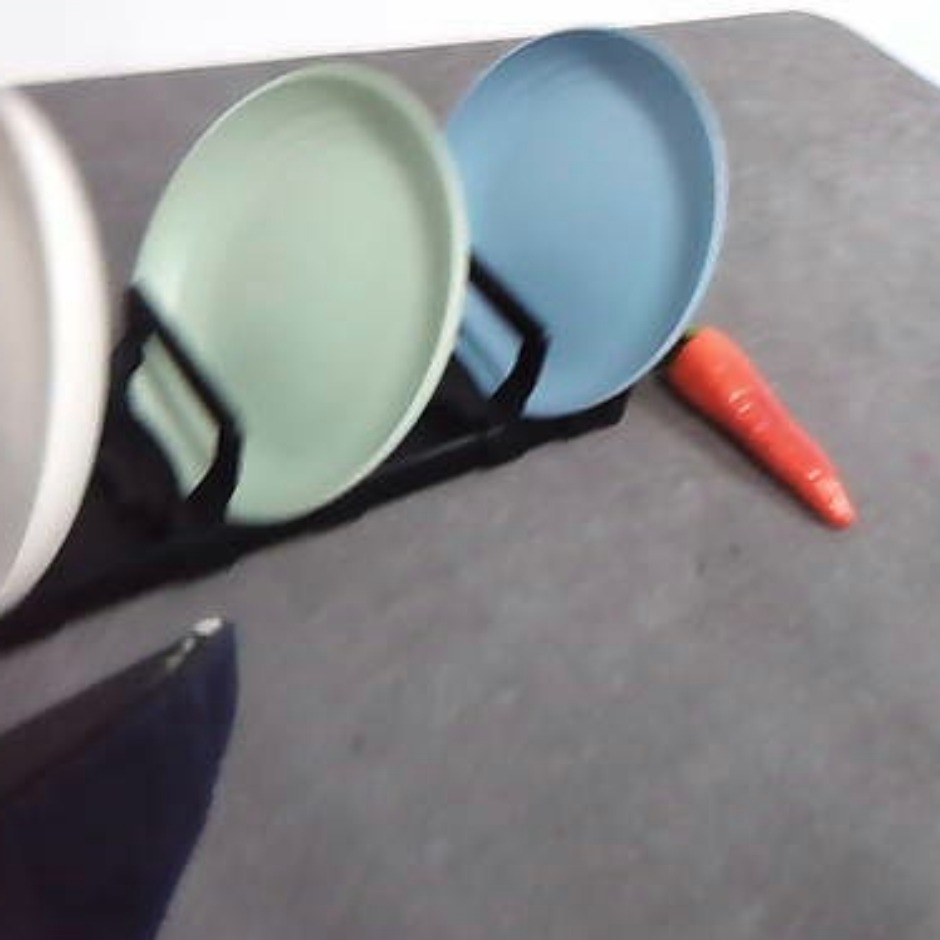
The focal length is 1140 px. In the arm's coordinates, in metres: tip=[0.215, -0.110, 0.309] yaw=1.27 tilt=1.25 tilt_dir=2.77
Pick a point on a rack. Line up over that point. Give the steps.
Rack: at (147, 534)
Where the gripper would land: below the image
Offset right in the image ≈ -0.147 m
Offset up in the image ≈ 0.268 m
Image right, in the arm's axes = (cos(yaw), sin(yaw)) = (cos(1.27), sin(1.27)) = (0.296, 0.955)
Image up, in the arm's axes = (-sin(yaw), cos(yaw)) = (-0.955, 0.296)
Move = offset right * image right + offset up * image up = -0.147 * (0.296, 0.955) + 0.268 * (-0.955, 0.296) = (-0.299, -0.061) m
Goal = tip + move = (0.215, -0.110) + (-0.299, -0.061) = (-0.084, -0.171) m
Length of the move = sqrt((-0.299)^2 + (-0.061)^2) = 0.305 m
Lined up already (within 0.02 m)? 0.305 >= 0.02, so no
